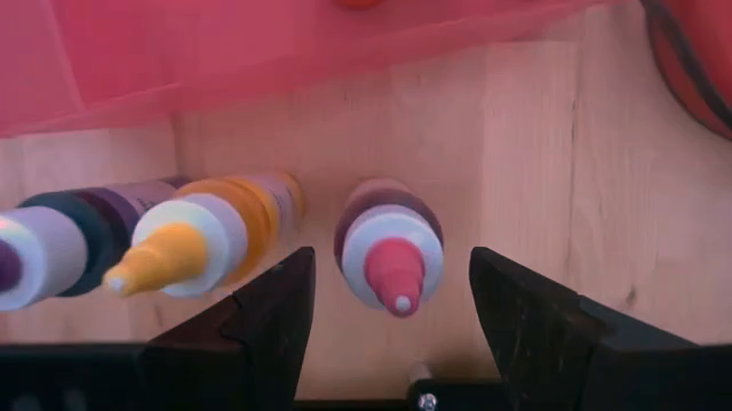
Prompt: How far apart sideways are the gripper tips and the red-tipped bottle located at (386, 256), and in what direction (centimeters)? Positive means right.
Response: -0.5

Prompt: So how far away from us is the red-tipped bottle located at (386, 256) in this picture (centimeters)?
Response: 8.5

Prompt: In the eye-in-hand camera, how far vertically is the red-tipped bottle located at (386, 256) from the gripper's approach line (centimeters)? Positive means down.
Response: -1.4

